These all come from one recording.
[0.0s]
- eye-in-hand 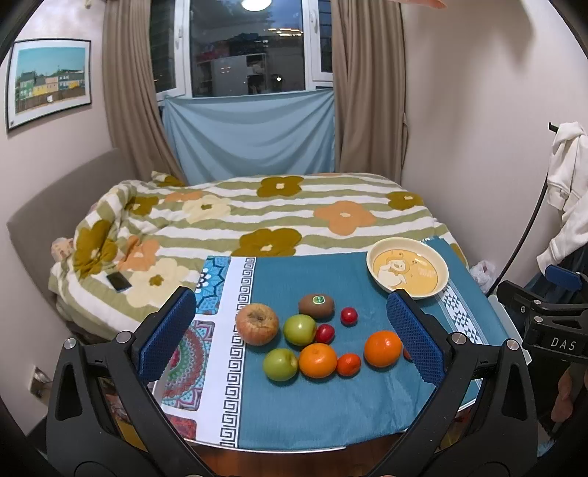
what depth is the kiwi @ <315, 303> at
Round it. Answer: approx. 0.38 m
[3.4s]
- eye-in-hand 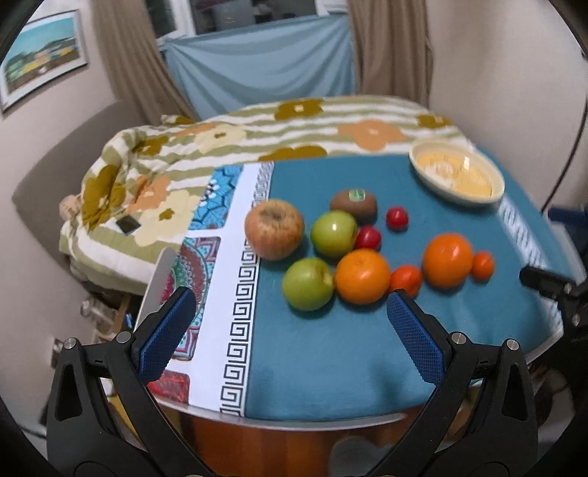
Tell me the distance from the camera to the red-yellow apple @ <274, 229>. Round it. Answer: approx. 0.24 m
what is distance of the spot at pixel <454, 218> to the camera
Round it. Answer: approx. 0.28 m
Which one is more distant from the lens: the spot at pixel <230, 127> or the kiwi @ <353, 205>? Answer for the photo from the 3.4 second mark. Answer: the spot at pixel <230, 127>
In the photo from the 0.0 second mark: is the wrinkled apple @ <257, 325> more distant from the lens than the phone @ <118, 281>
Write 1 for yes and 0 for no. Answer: 0
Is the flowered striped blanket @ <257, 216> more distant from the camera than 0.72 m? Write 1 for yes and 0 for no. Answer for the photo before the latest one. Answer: 1
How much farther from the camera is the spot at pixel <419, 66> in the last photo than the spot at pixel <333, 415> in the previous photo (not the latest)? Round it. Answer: 0.84 m
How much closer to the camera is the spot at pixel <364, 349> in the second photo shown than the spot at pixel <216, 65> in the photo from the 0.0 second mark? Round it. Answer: 1.10 m
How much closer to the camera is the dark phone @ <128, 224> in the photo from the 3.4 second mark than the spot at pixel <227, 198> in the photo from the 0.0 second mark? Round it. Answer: 0.54 m
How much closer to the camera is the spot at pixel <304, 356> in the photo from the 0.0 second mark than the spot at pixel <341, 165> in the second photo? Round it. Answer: 0.12 m
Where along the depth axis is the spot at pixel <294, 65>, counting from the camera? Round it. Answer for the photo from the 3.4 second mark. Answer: approx. 1.28 m
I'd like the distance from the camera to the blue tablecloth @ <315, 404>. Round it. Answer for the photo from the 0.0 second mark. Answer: approx. 0.25 m
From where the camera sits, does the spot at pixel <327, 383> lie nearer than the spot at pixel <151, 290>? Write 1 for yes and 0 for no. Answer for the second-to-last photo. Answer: 1
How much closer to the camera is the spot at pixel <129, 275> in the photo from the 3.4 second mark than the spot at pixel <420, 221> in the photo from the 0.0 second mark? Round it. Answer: 0.38 m
